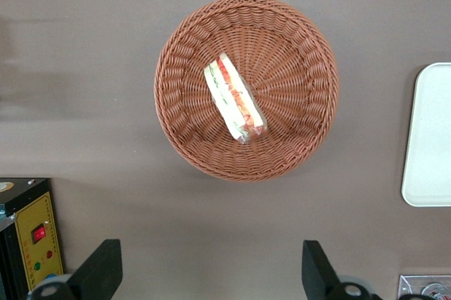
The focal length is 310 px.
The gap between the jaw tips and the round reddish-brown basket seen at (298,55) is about forty-two centimetres.
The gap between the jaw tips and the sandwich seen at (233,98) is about thirty-one centimetres.
